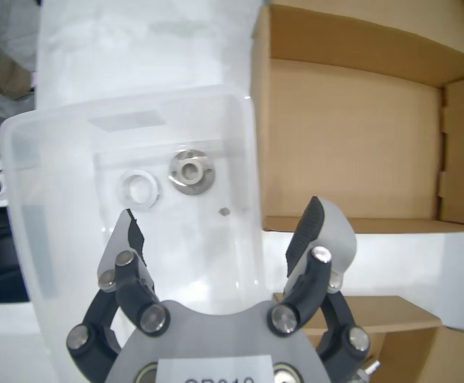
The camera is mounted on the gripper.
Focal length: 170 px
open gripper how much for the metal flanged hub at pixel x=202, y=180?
Approximately 5.9cm.
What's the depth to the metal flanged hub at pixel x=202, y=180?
Approximately 22.7cm.
